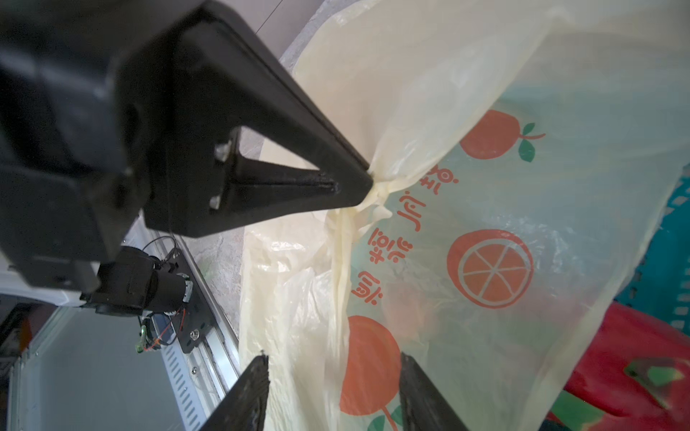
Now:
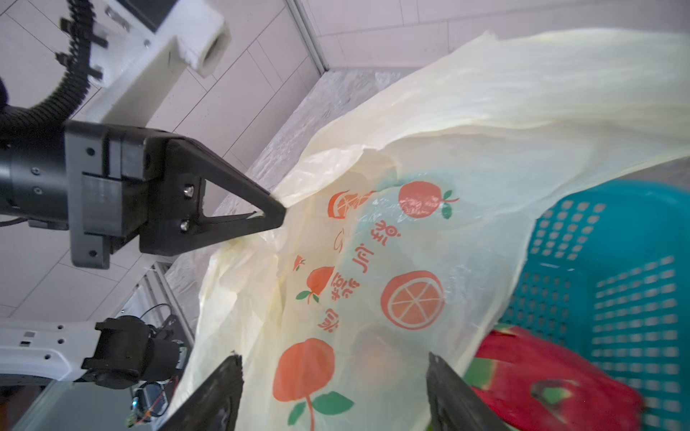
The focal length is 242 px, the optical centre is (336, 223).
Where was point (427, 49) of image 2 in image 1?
out of view
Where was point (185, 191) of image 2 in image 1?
moved
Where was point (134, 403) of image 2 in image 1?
[142, 331]
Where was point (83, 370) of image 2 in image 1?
[82, 301]
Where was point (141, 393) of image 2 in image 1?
[149, 321]
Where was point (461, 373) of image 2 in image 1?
[568, 348]
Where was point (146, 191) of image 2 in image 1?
moved
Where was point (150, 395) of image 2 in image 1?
[158, 324]
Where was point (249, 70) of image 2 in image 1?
out of view
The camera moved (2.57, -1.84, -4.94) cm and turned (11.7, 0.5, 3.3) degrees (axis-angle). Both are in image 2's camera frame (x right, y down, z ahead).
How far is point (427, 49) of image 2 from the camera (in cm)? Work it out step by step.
Match in image 1: out of view, so can't triangulate
Depth ≈ 51.0 cm
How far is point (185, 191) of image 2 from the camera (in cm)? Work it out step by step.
Match in image 1: it moved, so can't triangulate
Depth ≈ 15.8 cm
